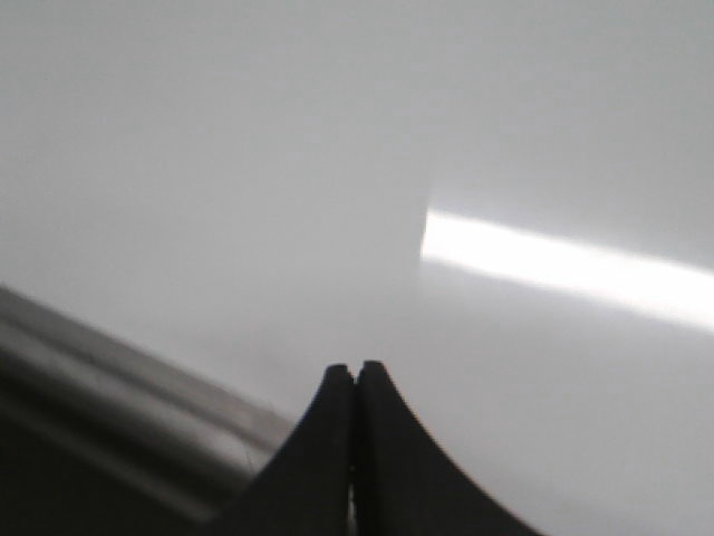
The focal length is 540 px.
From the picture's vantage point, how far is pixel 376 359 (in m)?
0.182

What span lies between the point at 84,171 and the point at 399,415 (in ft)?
0.607

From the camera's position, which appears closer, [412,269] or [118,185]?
[412,269]

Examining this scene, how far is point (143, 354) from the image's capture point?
19.0cm

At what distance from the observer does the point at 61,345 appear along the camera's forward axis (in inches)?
7.61

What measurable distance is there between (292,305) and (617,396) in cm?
10.7

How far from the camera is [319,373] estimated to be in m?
0.183

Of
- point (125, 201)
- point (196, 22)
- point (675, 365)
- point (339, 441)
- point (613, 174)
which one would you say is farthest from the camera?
point (196, 22)

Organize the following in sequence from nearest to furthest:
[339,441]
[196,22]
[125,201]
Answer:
[339,441] < [125,201] < [196,22]

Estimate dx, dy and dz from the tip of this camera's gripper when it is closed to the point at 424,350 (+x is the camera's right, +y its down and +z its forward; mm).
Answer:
(20, -1, 62)

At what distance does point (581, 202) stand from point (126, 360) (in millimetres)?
165

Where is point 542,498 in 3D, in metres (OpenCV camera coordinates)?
(0.053, 0.071, 0.161)

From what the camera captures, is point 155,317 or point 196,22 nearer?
point 155,317

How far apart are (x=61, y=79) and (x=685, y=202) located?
24.9 centimetres

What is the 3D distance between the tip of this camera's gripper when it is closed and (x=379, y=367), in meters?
0.013

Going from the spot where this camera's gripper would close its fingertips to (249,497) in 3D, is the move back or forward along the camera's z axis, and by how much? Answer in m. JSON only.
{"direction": "back", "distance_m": 0.049}

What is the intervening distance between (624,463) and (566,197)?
0.086 meters

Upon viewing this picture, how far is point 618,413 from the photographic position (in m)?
0.164

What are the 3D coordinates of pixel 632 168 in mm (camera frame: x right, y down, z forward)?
(93, -30, 189)

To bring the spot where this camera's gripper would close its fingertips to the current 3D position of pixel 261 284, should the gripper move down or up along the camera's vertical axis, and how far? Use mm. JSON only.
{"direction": "up", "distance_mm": 22}

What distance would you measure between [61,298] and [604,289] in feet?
0.622

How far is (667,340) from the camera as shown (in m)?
0.169

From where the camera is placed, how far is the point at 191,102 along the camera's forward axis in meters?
0.224

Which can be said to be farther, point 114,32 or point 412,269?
point 114,32

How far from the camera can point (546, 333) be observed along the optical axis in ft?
0.575

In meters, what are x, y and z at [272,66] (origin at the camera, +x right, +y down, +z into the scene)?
(-0.036, -0.078, 0.225)

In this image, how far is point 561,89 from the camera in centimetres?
20.3
